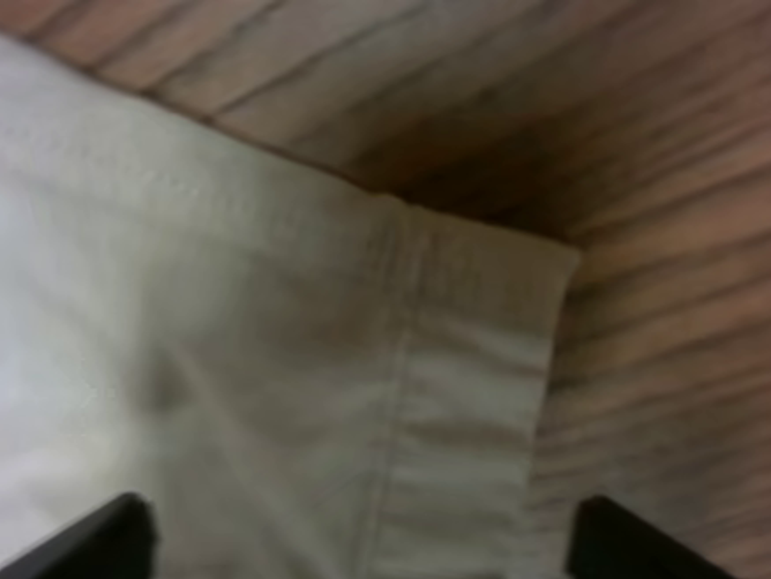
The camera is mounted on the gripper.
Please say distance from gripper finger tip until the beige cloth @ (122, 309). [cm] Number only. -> 6
